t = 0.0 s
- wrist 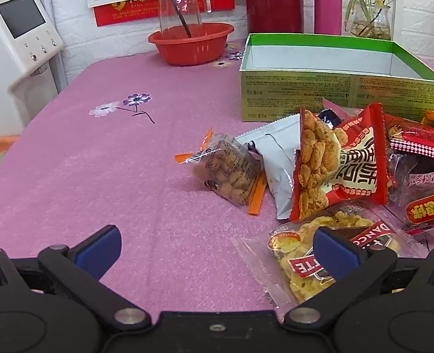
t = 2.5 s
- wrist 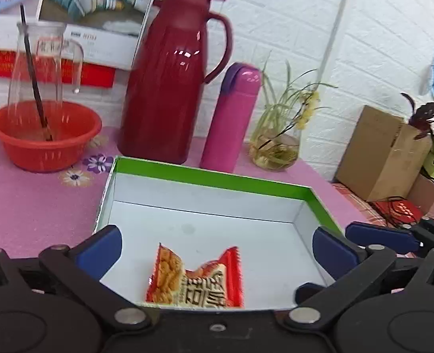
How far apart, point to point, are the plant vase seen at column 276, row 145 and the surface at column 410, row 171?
529 millimeters
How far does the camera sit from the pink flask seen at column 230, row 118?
476 millimeters
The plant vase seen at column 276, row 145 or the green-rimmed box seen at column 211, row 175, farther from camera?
the plant vase
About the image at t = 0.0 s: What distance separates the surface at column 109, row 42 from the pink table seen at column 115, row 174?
549 millimeters
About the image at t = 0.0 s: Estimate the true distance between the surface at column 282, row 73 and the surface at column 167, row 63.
346 millimeters
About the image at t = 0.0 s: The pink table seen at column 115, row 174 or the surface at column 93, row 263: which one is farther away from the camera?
the pink table seen at column 115, row 174
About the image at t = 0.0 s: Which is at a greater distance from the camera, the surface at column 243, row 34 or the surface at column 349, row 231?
the surface at column 243, row 34
